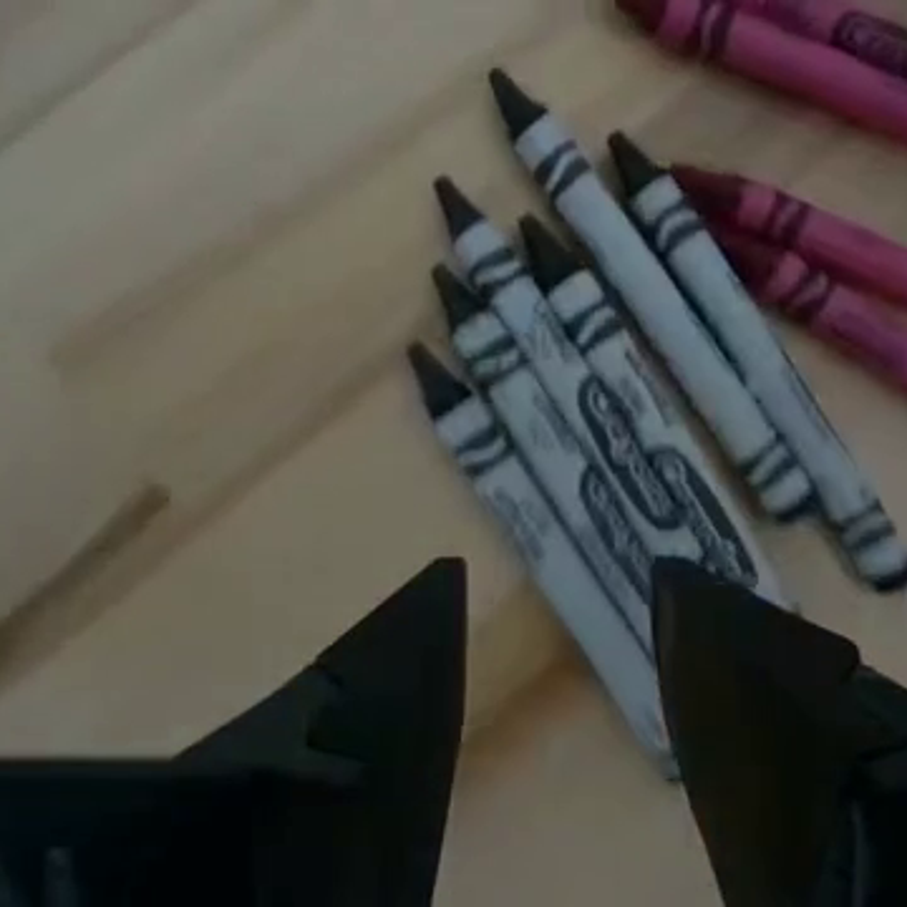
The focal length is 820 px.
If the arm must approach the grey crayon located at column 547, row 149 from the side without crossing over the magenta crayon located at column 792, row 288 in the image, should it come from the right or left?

left

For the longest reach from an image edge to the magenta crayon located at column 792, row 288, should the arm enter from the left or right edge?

left

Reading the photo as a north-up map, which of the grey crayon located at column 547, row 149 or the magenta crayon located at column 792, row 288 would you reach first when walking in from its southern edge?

the magenta crayon

